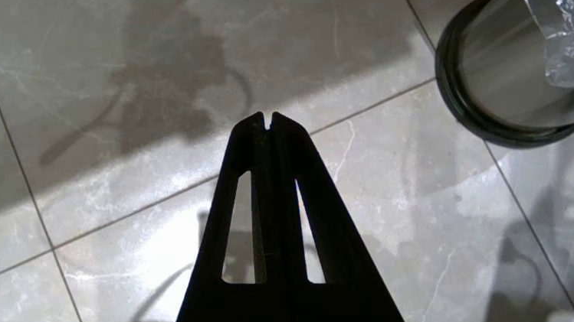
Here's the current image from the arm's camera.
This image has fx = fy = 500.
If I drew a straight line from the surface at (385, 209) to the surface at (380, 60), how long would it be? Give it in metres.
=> 0.219 metres
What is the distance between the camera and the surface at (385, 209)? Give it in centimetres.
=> 71.9 centimetres
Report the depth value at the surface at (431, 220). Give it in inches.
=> 28.5 inches
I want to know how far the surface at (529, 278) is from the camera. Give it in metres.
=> 0.725 metres
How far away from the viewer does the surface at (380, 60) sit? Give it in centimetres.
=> 75.8 centimetres
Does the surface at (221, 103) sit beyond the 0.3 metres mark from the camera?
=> yes
